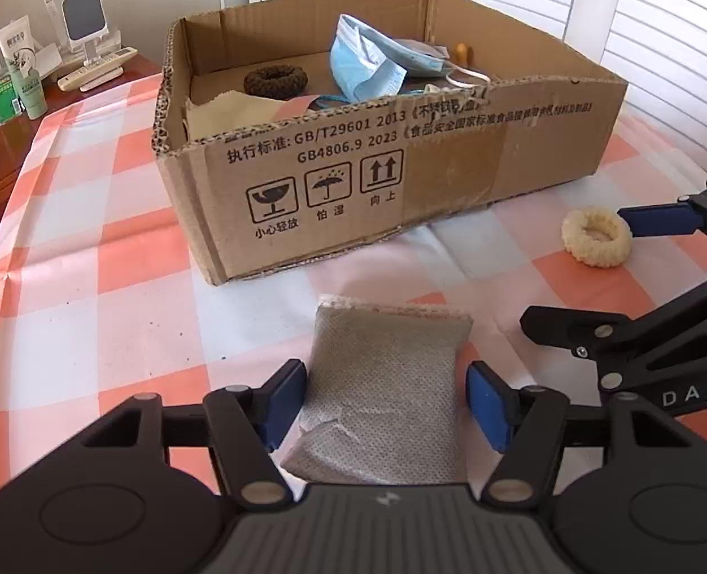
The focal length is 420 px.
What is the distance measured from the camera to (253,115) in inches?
9.51

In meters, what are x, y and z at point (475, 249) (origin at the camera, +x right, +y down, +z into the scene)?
(0.061, -0.019, 0.204)

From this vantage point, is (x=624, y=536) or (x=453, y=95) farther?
(x=453, y=95)

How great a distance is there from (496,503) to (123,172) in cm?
28.7

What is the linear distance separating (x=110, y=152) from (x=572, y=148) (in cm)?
31.5

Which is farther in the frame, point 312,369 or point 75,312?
point 75,312

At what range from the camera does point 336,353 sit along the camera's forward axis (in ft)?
0.48

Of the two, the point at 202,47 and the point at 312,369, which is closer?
the point at 312,369

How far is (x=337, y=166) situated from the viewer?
0.529ft

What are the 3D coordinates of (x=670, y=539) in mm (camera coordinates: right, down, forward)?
(43, 36, 38)

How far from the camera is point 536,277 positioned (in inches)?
7.62

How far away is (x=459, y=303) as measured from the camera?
184 mm

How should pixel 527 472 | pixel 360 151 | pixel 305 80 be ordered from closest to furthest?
pixel 527 472 < pixel 360 151 < pixel 305 80

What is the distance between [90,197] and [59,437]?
16.0cm

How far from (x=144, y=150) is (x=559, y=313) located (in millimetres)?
282

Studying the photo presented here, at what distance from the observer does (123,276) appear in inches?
7.66

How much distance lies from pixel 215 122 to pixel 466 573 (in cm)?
25.7

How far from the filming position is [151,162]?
257mm

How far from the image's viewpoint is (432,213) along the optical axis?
20.6 centimetres

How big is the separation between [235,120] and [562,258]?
0.21m

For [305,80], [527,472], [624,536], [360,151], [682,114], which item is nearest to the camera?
[624,536]

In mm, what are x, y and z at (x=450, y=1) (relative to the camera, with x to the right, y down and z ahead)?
(84, -261, 313)

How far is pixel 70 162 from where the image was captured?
26.1 centimetres
